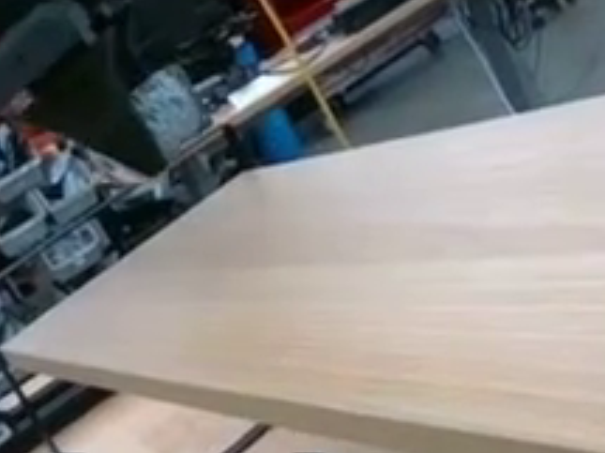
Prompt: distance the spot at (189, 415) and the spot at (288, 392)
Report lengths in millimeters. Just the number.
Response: 409

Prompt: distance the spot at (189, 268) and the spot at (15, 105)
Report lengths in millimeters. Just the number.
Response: 113

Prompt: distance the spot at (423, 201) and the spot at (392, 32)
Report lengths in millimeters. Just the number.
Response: 2711

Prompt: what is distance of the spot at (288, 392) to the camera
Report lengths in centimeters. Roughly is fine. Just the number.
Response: 27

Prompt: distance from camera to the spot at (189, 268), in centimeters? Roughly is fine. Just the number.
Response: 44

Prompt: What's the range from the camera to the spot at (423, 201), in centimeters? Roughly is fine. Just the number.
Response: 37

